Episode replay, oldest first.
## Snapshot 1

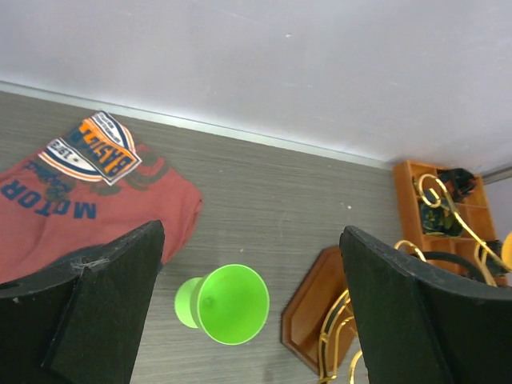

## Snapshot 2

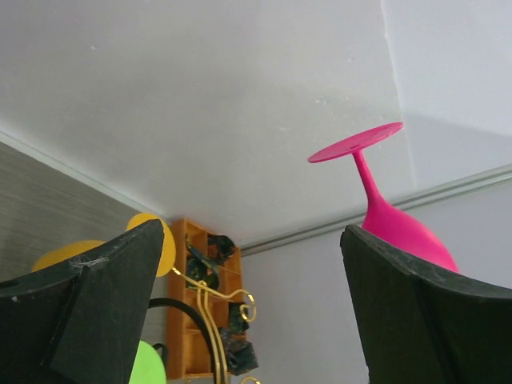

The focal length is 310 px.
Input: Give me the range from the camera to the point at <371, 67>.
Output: 18.7in
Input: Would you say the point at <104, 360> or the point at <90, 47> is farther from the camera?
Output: the point at <90, 47>
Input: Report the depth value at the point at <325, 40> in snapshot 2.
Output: 16.9in
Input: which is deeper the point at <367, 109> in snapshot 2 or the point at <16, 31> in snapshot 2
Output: the point at <367, 109> in snapshot 2
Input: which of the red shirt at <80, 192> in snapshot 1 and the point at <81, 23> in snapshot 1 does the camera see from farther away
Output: the red shirt at <80, 192> in snapshot 1
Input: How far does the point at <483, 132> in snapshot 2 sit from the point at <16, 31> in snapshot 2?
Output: 31.3in
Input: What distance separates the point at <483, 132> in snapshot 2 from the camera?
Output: 24.7in
